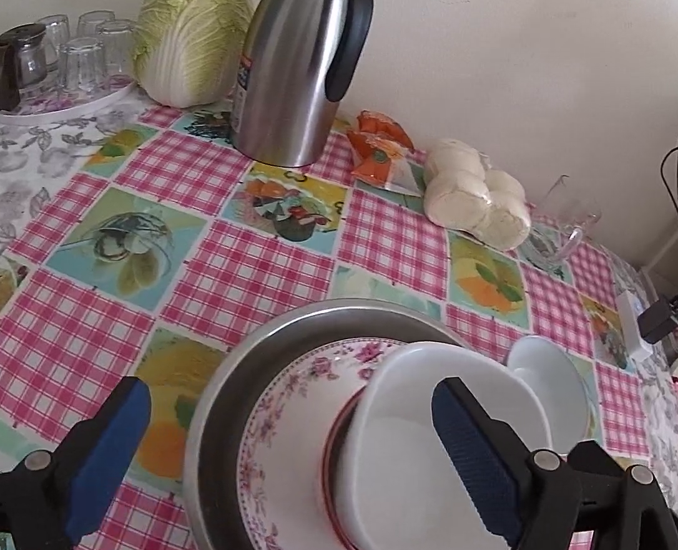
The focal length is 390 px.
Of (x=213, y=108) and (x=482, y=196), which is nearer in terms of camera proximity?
(x=482, y=196)

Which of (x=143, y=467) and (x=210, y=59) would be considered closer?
(x=143, y=467)

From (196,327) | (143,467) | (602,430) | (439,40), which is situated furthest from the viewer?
(439,40)

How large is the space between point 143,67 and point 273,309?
0.357 metres

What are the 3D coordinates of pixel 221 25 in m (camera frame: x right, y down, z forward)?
(-0.127, -0.293, 0.362)

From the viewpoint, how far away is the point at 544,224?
471mm

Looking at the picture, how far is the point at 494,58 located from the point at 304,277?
17.86 inches

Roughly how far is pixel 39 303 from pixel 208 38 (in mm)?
343

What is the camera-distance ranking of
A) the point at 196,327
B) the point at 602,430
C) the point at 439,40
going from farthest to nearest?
the point at 439,40, the point at 602,430, the point at 196,327

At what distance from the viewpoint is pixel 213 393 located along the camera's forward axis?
193mm

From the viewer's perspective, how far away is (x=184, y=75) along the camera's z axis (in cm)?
39.4

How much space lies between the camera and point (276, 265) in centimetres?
34.4

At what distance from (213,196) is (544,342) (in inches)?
14.07

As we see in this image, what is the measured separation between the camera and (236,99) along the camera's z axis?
409 millimetres

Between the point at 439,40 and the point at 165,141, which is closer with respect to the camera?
the point at 165,141

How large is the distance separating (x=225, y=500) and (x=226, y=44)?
1.517 feet

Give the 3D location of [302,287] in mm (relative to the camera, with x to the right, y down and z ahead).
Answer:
(-32, 11, 339)

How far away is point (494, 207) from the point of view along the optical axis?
0.432 meters

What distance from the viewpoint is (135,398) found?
0.283 ft

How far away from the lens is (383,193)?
467 millimetres

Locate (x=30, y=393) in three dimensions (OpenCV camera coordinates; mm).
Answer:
(-215, 85, 196)

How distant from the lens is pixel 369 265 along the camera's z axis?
381 mm

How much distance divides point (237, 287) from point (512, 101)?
51.6 cm
